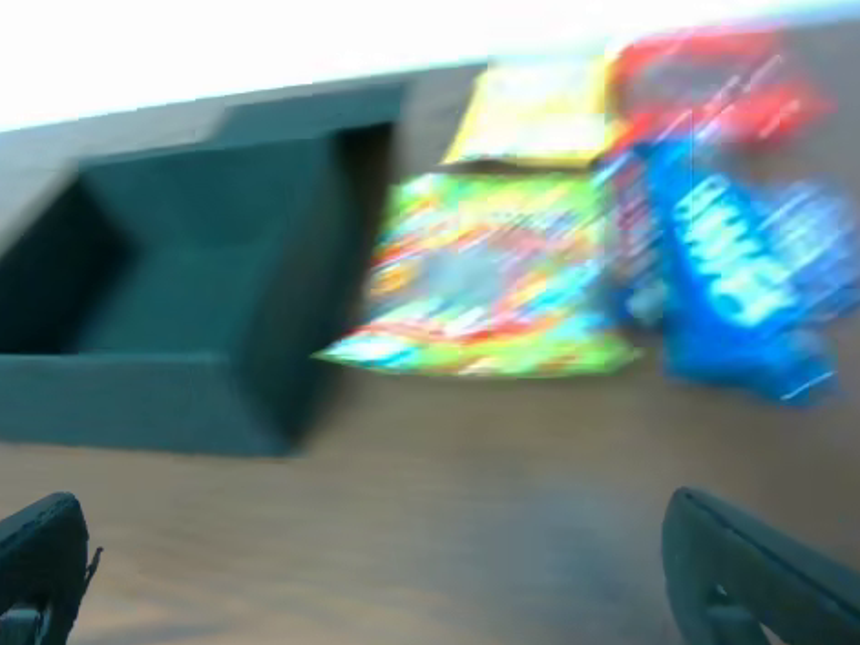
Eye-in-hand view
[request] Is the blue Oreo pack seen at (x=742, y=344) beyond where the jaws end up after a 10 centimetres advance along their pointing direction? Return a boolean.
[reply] True
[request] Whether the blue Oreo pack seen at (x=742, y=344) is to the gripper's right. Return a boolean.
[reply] True
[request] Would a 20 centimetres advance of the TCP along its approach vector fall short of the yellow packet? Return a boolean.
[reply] True
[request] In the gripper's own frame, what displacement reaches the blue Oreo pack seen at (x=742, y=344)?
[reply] The hand-frame displacement from the fingertips to the blue Oreo pack seen at (x=742, y=344) is 15.4 centimetres to the right, 3.7 centimetres down and 14.5 centimetres forward.
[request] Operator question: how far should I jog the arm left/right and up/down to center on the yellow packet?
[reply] Go 12.1 centimetres to the right and 2.6 centimetres up.
